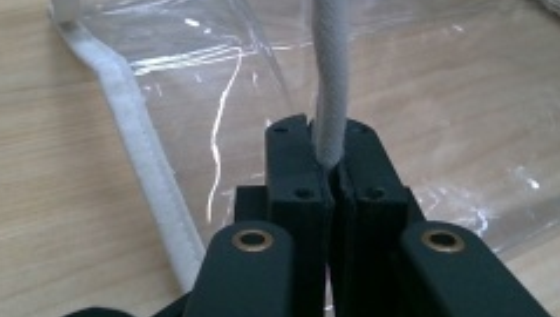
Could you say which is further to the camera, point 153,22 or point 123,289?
point 153,22

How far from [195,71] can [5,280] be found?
0.113 m

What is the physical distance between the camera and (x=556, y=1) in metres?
0.299

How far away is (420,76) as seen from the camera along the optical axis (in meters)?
0.239

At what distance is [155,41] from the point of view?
236 millimetres

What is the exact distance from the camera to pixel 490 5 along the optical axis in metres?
0.286

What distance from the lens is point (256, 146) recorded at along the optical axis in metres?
0.201

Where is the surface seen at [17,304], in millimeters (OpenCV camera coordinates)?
(-77, 43, 150)

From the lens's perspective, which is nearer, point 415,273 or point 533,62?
point 415,273

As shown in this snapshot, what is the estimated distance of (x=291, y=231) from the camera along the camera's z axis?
0.271ft

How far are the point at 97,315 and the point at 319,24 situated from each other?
0.055 metres

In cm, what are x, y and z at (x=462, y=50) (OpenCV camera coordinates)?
(9.2, -5.5, 25.5)

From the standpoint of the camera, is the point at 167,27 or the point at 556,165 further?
the point at 167,27

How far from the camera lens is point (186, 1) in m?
0.259

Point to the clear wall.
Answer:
(429, 97)

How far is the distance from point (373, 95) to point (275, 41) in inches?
2.18

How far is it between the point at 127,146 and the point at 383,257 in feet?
0.432

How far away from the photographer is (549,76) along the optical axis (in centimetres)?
25.0
